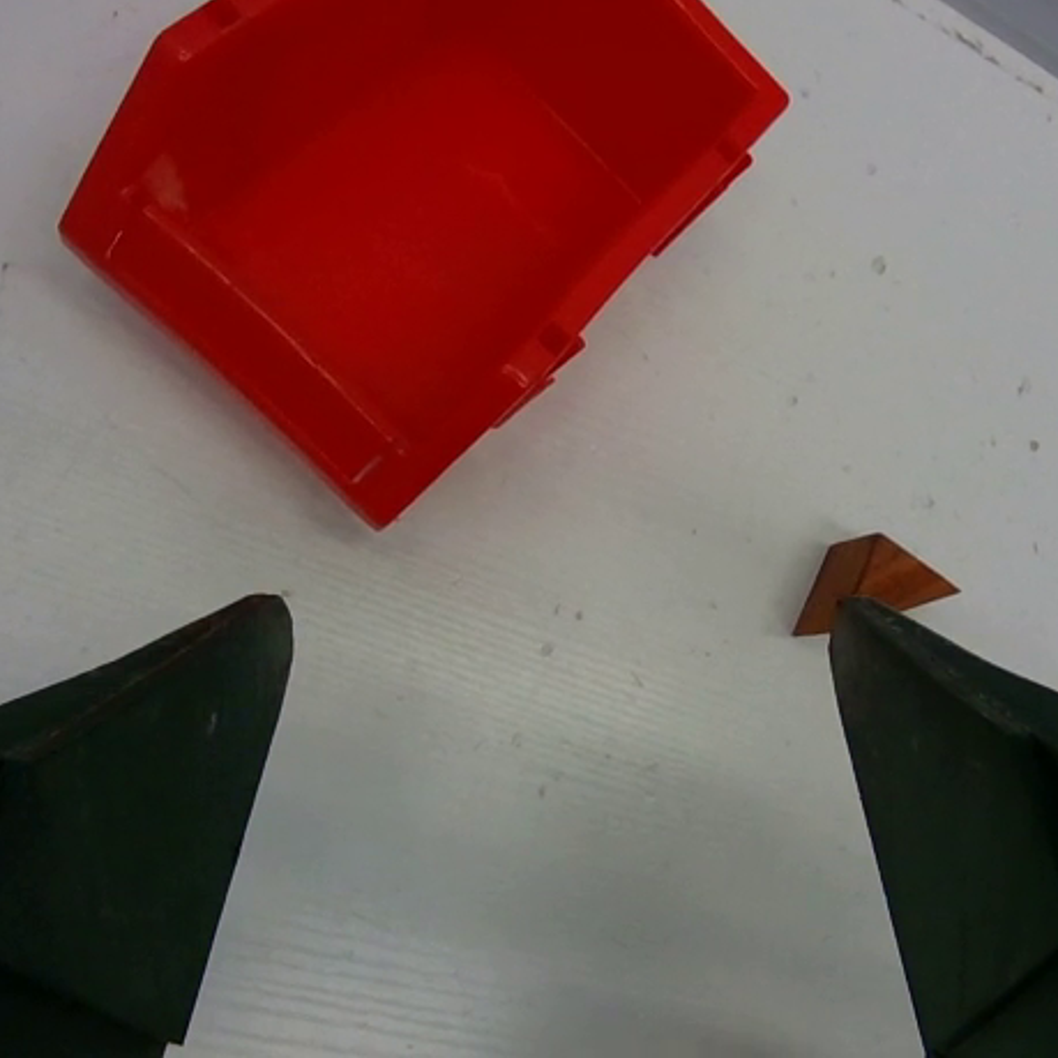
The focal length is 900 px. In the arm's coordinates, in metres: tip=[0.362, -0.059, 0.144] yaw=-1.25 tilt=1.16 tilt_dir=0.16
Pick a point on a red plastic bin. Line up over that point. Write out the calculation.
Red plastic bin: pixel (427, 183)
Going straight down, the gripper lands at: (400, 715)
Error right in the image ≈ -0.006 m (measured in the arm's xy plane; from this camera angle, the point appears right of the landing spot)
Error up in the image ≈ 0.179 m
Image right, in the arm's axes = (cos(yaw), sin(yaw)) = (cos(-1.25), sin(-1.25)) = (0.315, -0.949)
Image up, in the arm's axes = (-sin(yaw), cos(yaw)) = (0.949, 0.315)
Move = error right · image right + error up · image up = -0.006 · (0.315, -0.949) + 0.179 · (0.949, 0.315) = (0.168, 0.062) m
Goal = tip + move = (0.362, -0.059) + (0.168, 0.062) = (0.530, 0.003) m
Distance to move = √(0.168² + 0.062²) = 0.179 m
Lined up already (within 0.02 m)? 0.179 ≥ 0.02, so no
